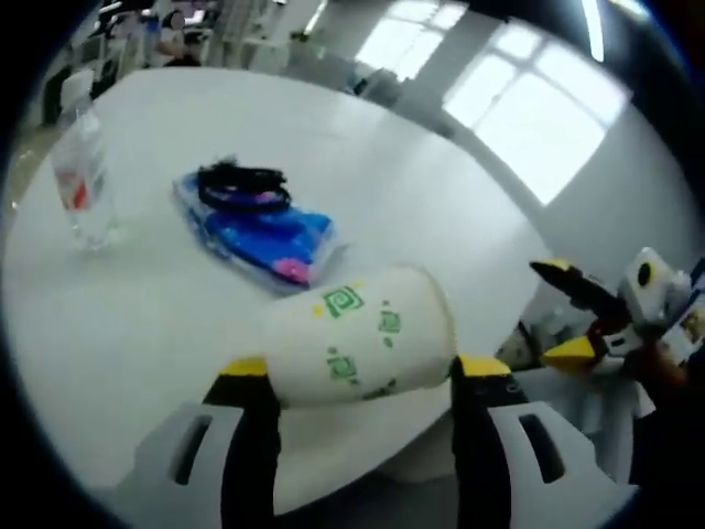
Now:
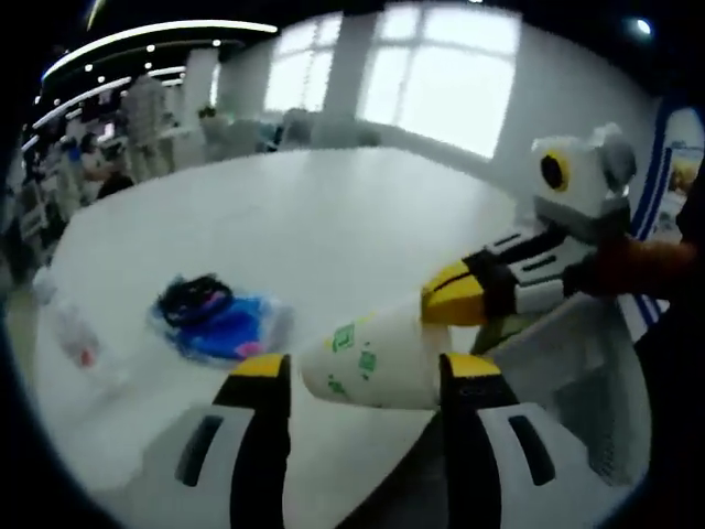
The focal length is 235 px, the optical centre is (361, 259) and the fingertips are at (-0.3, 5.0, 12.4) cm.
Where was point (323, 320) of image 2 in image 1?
[374, 264]
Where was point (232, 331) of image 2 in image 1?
[279, 240]
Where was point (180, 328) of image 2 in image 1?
[215, 210]
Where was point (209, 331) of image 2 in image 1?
[249, 228]
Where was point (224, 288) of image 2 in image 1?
[283, 192]
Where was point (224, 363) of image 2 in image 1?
[252, 270]
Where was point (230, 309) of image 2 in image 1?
[285, 215]
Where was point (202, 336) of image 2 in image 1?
[236, 230]
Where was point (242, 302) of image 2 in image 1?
[302, 214]
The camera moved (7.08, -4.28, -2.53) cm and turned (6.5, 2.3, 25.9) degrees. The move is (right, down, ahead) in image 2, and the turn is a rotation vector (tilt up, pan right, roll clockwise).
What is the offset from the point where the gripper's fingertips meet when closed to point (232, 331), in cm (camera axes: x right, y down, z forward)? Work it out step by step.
Same point in image 1: (279, 240)
Lens distortion: too large to triangulate
Depth ≈ 24.7 cm
Right of the camera ≈ -15.8 cm
Down from the camera ≈ 8.7 cm
From the fingertips = (right, down, depth) − fingertips = (-15.8, 8.7, 24.7) − (-0.3, 5.0, 12.4) = (-15.5, 3.7, 12.3) cm
Between the fingers? no
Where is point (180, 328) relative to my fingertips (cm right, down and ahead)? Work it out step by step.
Same point in image 1: (215, 210)
Lens distortion: too large to triangulate
Depth ≈ 22.6 cm
Right of the camera ≈ -23.5 cm
Down from the camera ≈ 8.9 cm
From the fingertips = (right, down, depth) − fingertips = (-23.5, 8.9, 22.6) − (-0.3, 5.0, 12.4) = (-23.2, 3.9, 10.2) cm
Between the fingers? no
